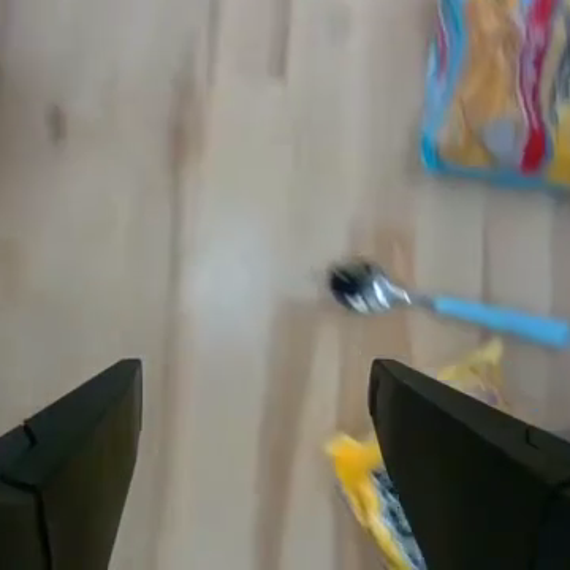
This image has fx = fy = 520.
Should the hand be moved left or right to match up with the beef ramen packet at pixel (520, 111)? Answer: Right.
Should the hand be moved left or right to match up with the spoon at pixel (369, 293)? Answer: Right.
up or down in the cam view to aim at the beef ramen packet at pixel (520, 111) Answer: Up.
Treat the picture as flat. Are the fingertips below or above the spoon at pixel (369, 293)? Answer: Below.
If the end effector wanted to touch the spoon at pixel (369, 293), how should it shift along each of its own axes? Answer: Right 0.078 m, down 0.047 m and forward 0.179 m.
